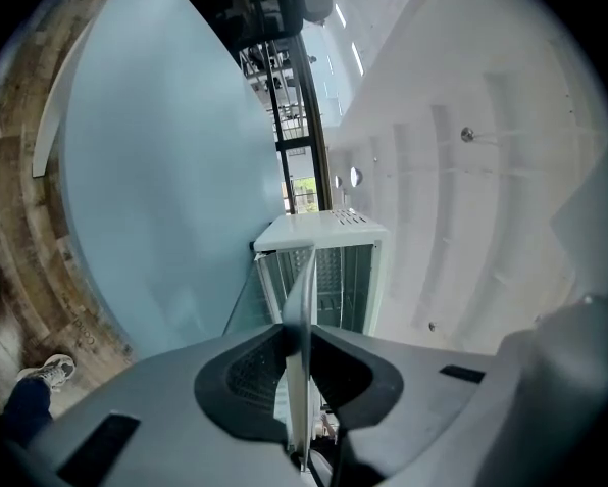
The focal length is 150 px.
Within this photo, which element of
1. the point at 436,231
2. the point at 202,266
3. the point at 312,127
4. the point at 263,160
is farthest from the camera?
the point at 436,231

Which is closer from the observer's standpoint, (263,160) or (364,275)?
(364,275)

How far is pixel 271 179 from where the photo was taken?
1.871ft

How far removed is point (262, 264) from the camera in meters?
0.28

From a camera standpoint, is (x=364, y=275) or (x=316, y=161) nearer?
(x=364, y=275)

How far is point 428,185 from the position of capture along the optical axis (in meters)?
2.86

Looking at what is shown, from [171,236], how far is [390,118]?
487.7 cm

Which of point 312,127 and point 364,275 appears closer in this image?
point 364,275

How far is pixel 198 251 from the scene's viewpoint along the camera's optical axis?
15.8 cm

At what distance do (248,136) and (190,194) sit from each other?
30.7 cm

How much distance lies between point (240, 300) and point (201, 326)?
3.79 inches

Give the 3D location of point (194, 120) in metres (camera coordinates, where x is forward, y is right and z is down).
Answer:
(0.150, -0.145, -0.170)

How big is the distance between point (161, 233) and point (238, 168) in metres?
0.23

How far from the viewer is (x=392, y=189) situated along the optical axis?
3.97 meters

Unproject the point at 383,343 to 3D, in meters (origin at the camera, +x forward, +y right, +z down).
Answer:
(0.070, 0.043, 0.053)

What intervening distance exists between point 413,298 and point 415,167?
3423mm

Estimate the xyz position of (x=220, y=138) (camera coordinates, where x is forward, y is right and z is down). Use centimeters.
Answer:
(22.1, -14.2, -18.6)

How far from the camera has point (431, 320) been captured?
10.003 ft

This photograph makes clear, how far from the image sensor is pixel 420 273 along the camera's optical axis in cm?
347.7

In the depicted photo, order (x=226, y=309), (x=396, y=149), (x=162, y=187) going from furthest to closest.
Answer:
(x=396, y=149), (x=226, y=309), (x=162, y=187)

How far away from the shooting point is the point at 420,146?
2724 millimetres

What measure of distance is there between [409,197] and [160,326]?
4589mm

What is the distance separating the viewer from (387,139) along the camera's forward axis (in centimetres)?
356.9
